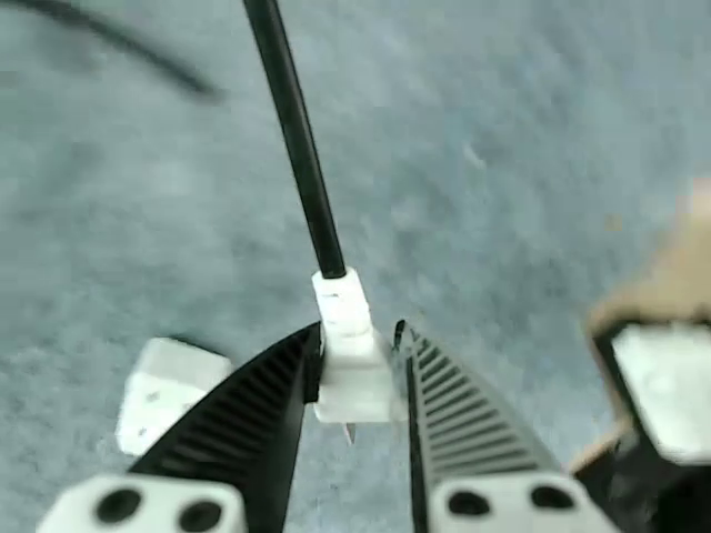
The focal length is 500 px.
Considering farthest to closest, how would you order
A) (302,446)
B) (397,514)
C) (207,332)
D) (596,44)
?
(397,514) → (302,446) → (207,332) → (596,44)

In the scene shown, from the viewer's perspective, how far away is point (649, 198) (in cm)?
14.9

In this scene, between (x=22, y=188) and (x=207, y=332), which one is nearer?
(x=22, y=188)

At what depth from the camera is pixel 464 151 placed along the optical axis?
143mm

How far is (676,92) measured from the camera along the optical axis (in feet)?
0.435

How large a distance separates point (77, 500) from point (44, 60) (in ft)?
0.385

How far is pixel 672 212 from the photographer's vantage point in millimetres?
151

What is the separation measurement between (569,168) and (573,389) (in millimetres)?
90

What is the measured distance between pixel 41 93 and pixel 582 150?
0.497ft

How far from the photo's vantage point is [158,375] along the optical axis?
17.1cm

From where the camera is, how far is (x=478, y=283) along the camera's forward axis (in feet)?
0.548

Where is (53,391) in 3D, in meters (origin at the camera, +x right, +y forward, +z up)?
(-0.121, 0.202, -0.050)

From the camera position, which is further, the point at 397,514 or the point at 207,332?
the point at 397,514

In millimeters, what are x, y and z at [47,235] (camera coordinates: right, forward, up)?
(-99, 163, 10)

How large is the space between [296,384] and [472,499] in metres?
0.046

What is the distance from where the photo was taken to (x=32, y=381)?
200mm

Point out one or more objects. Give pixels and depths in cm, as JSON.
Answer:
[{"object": "white two-prong plug", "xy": [352, 379], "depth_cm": 12.6}, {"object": "grey mat", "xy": [501, 168], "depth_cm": 14.5}]

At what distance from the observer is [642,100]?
0.440 feet
